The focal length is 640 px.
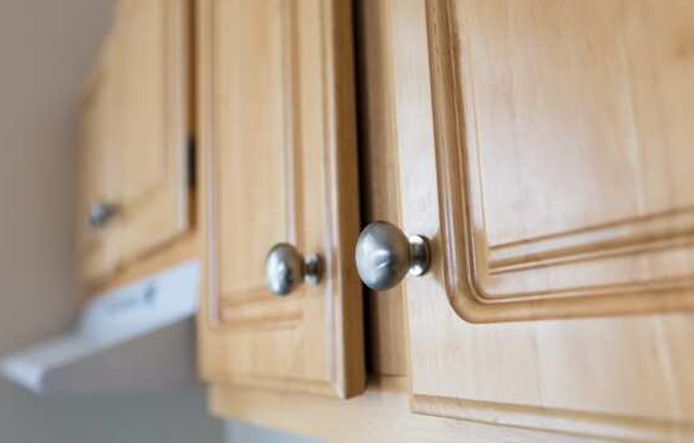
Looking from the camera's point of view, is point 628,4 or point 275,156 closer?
point 628,4

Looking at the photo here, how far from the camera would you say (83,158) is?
1490 mm

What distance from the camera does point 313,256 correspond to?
1.56 feet

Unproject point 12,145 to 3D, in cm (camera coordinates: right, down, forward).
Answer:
(-77, -17, 148)

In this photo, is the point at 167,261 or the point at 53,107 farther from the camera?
the point at 53,107

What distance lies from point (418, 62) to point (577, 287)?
17 centimetres

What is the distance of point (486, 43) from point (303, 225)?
23 centimetres

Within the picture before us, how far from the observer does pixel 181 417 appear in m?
1.43

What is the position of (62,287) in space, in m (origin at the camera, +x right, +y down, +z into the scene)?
(-0.65, 0.15, 1.47)

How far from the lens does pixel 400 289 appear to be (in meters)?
0.44

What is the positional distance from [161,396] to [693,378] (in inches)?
53.2

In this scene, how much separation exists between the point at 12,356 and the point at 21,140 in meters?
0.49

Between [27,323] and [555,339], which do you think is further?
[27,323]

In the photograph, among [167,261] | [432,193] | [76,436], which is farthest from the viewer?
[76,436]

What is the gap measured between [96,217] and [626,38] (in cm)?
98

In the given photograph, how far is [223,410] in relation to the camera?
29.1 inches

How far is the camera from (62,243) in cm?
149

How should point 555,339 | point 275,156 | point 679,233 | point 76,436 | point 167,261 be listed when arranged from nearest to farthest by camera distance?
point 679,233, point 555,339, point 275,156, point 167,261, point 76,436

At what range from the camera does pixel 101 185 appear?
1256 millimetres

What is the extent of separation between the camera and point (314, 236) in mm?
489

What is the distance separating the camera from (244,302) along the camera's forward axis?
0.61 metres

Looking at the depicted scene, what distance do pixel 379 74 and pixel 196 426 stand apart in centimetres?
117

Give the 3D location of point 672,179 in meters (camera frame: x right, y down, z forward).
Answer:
(0.12, -0.02, 0.24)
